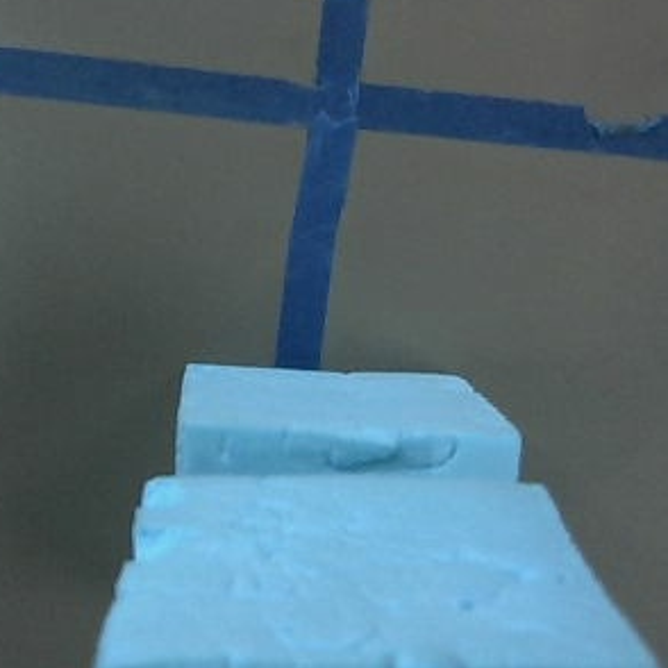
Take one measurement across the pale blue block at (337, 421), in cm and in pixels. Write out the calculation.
True span ≈ 5.8 cm
Endpoints: (179, 418), (513, 425)
Apparent span = sqrt((513 - 179)^2 + (425 - 418)^2) = 334 px
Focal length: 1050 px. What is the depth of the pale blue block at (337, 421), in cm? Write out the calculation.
Depth = focal length * true span / apparent span = 1050 * 5.8 / 334 = 18.2 cm
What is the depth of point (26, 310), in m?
0.232
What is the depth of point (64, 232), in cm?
23.0
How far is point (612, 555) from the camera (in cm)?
23.9
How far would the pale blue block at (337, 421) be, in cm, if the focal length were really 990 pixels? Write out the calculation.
Depth = focal length * true span / apparent span = 990 * 5.8 / 334 = 17.2 cm
